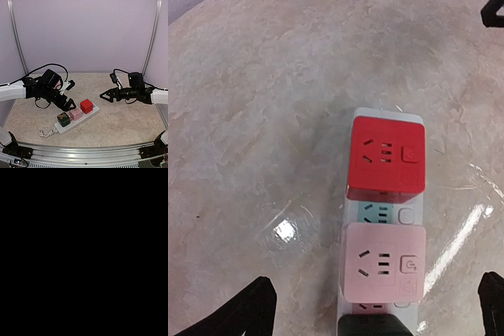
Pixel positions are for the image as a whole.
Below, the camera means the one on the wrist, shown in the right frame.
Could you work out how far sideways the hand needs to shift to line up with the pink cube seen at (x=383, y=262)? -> Right by 0.6 cm.
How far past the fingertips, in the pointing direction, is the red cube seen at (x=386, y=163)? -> 10.5 cm.
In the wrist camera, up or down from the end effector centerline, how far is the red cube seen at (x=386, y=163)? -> Up by 0.9 cm.
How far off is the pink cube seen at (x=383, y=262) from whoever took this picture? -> 16.6 cm.
